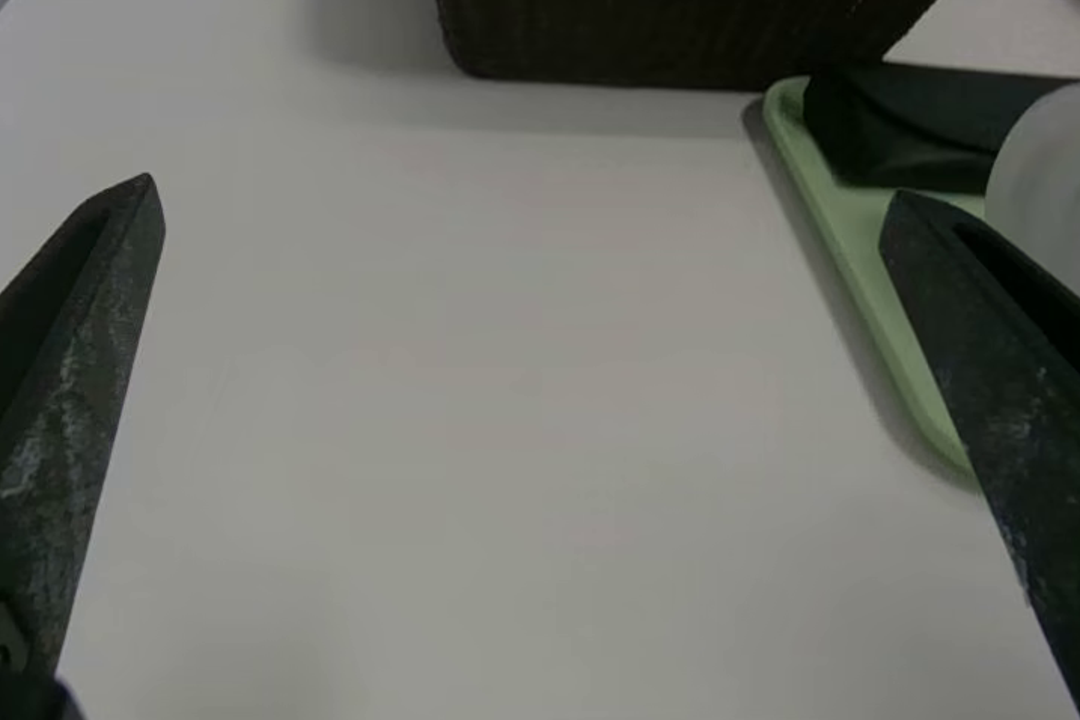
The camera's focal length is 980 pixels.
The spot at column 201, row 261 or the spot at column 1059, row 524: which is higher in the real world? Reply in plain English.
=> It's the spot at column 1059, row 524.
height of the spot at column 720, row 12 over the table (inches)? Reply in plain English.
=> It's 2 in up.
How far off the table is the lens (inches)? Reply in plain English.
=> It's 10 in up.
